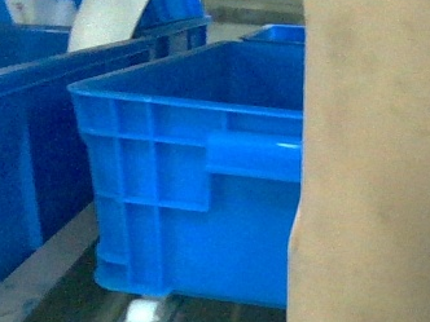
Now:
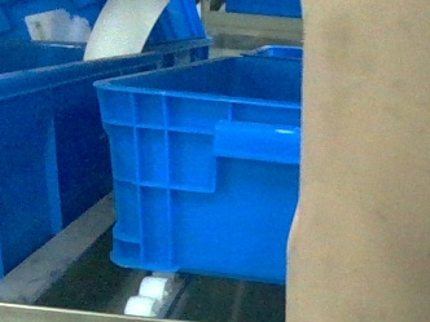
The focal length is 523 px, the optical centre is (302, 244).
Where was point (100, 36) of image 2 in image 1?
[86, 21]
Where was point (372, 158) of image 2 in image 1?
moved
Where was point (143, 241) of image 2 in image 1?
[129, 262]
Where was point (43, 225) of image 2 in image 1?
[19, 242]
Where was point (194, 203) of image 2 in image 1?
[186, 221]
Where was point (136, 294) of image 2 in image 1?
[123, 321]
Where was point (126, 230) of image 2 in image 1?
[110, 250]
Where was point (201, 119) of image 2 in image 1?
[191, 129]
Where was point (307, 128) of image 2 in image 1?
on the gripper
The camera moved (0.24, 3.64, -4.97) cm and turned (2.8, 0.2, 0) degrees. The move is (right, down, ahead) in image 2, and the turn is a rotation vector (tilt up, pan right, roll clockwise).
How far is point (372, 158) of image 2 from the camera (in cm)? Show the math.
Same point in image 1: it moved, so can't triangulate
Estimated depth ≈ 5.9 cm
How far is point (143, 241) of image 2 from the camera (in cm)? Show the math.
Same point in image 1: (129, 262)
Lens distortion: small
With the camera's turn undone = (129, 262) rotated by (-2.8, -0.2, 0) degrees = (126, 288)
Shift in y = 288 - 241 = 47 px
Pixels from centre = 288 - 244 = 44 px
Depth = (focal length × move down - pixels from centre × move ahead) / shift = (523 × 3.64 - 44 × (-4.97)) / 47 = (1903.72 - (-218.68)) / 47 = 2122.4 / 47 = 45.2 cm
